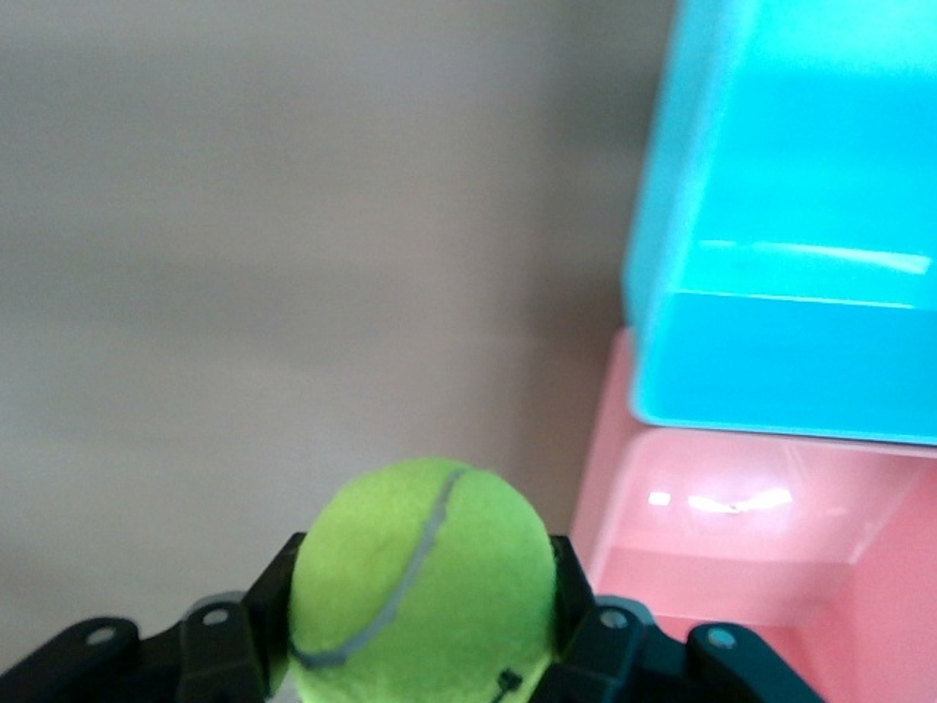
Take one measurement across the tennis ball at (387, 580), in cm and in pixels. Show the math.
Actual size ~ 5.7 cm
Endpoints: (293, 580), (555, 580)
Apparent size = 555 - 293 = 262 px
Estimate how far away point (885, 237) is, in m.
0.289
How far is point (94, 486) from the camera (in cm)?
45.4
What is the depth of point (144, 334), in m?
0.359
